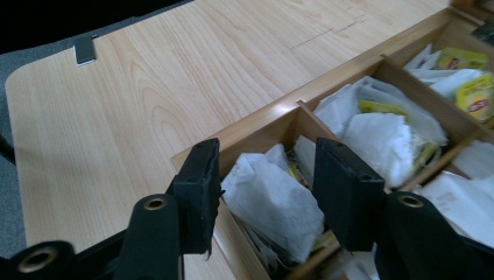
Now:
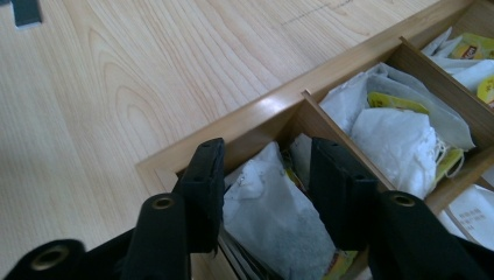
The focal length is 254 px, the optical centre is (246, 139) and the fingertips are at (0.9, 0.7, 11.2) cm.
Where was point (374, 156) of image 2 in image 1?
[361, 152]
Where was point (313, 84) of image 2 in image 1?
[307, 95]
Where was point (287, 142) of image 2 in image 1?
[291, 145]
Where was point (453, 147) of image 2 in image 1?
[429, 142]
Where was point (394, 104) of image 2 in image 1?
[379, 109]
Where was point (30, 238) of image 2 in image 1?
[87, 226]
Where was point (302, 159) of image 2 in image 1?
[303, 158]
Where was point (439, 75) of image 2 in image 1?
[414, 84]
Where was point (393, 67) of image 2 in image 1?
[376, 78]
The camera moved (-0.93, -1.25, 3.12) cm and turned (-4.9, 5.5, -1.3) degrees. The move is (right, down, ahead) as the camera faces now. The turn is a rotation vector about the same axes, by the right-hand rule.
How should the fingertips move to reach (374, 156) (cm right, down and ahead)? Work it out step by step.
In image 1: (361, 152)
Lens distortion: small
Corrected for the turn = (361, 152) rotated by (4.9, -5.5, 1.3) degrees = (333, 132)
Shift in x = 333 - 374 = -41 px
Pixels from centre = 333 - 246 = 87 px
Depth = (focal length * move right - pixels from centre * move ahead) / shift = (254 * (-0.93) - 87 * 3.12) / (-41) = (-236.22 - 271.44) / (-41) = -507.66 / (-41) = 12.4 cm
Right of the camera = (x - centre x) * depth / focal length = (374 - 246) * 12.4 / 254 = 6.2 cm
Down from the camera = (y - centre y) * depth / focal length = (156 - 139) * 12.4 / 254 = 0.8 cm
From the fingertips = (right, down, depth) - fingertips = (6.2, 0.8, 12.4) - (0.9, 0.7, 11.2) = (5.3, 0.1, 1.2) cm
If I closed now, would that point be between the fingertips? no
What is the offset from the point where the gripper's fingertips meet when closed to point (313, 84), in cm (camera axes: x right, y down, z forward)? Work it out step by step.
In image 1: (307, 95)
Lens distortion: small
Corrected for the turn = (307, 95) rotated by (4.9, -5.5, 1.3) degrees = (284, 74)
Shift in x = 284 - 313 = -29 px
Pixels from centre = 284 - 246 = 38 px
Depth = (focal length * move right - pixels from centre * move ahead) / shift = (254 * (-0.93) - 38 * 3.12) / (-29) = (-236.22 - 118.56) / (-29) = -354.78 / (-29) = 12.2 cm
Right of the camera = (x - centre x) * depth / focal length = (313 - 246) * 12.2 / 254 = 3.2 cm
Down from the camera = (y - centre y) * depth / focal length = (84 - 139) * 12.2 / 254 = -2.6 cm
From the fingertips = (right, down, depth) - fingertips = (3.2, -2.6, 12.2) - (0.9, 0.7, 11.2) = (2.3, -3.3, 1.0) cm
If I closed now, would that point be between the fingertips? no
